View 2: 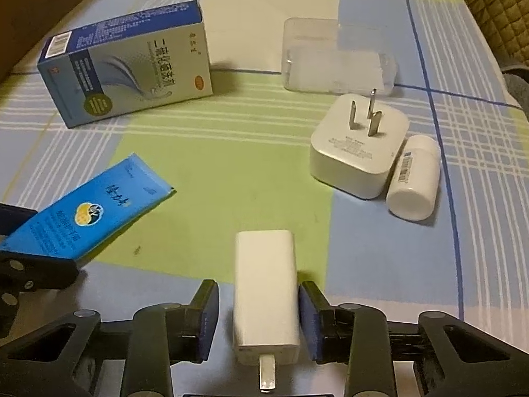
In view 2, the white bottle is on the right.
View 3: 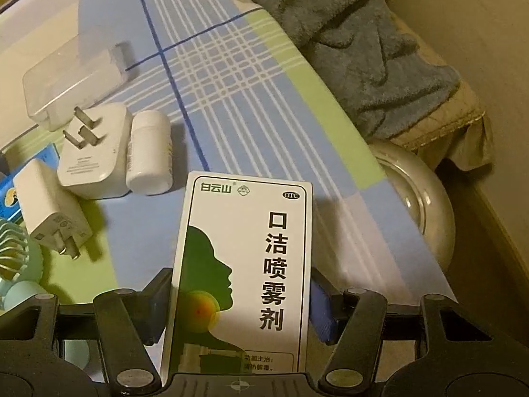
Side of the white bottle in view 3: left.
